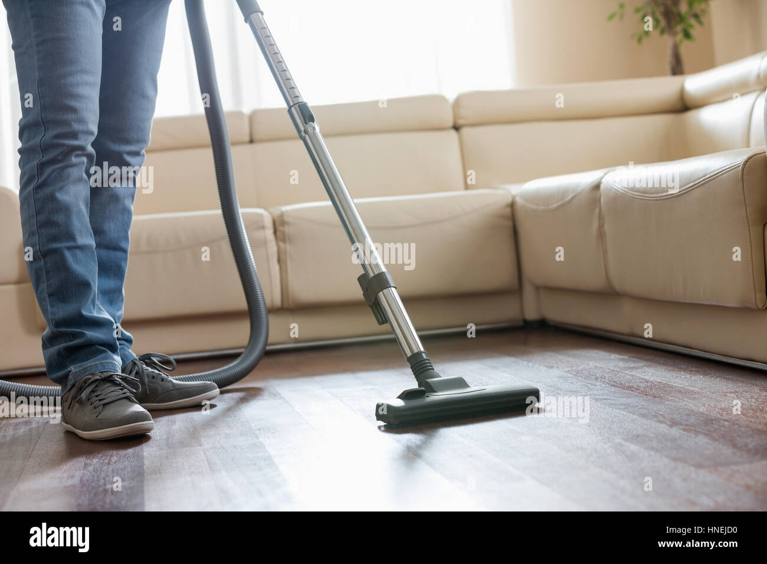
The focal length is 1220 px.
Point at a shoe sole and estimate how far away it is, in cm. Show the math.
Pixel: (112, 430)
Endpoints: (64, 428), (153, 428)
Apparent size = 153 - 64 = 89 px
True size ~ 15.8 cm
Depth = focal length * true size / apparent size = 1220 * 15.8 / 89 = 216.6 cm
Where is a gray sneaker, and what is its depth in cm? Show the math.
Pixel: (166, 384)
Endpoints: (123, 367), (211, 399)
Apparent size = sqrt((211 - 123)**2 + (399 - 367)**2) = 94 px
True size ~ 18.6 cm
Depth = focal length * true size / apparent size = 1220 * 18.6 / 94 = 241.4 cm
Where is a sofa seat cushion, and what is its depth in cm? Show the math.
Pixel: (405, 247)
Endpoints: (281, 256), (513, 238)
Apparent size = sqrt((513 - 281)**2 + (256 - 238)**2) = 233 px
True size ~ 62.4 cm
Depth = focal length * true size / apparent size = 1220 * 62.4 / 233 = 326.7 cm
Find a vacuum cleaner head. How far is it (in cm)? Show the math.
Pixel: (452, 400)
Endpoints: (376, 408), (540, 393)
Apparent size = sqrt((540 - 376)**2 + (408 - 393)**2) = 165 px
True size ~ 28.8 cm
Depth = focal length * true size / apparent size = 1220 * 28.8 / 165 = 212.9 cm
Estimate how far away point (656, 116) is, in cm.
397.0
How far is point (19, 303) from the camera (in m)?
3.128
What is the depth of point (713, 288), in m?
2.399
